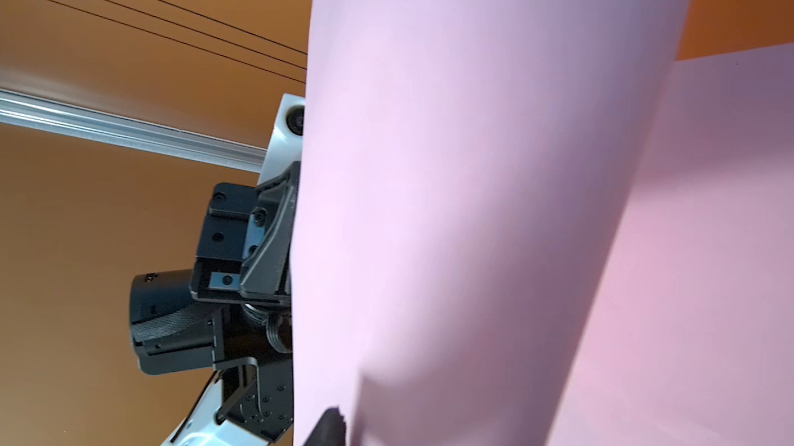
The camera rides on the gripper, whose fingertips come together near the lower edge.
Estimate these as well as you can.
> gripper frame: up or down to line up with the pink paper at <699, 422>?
down
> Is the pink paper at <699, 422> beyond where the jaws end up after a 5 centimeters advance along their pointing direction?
yes
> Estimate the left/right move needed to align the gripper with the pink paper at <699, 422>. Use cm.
15.9 centimeters to the right
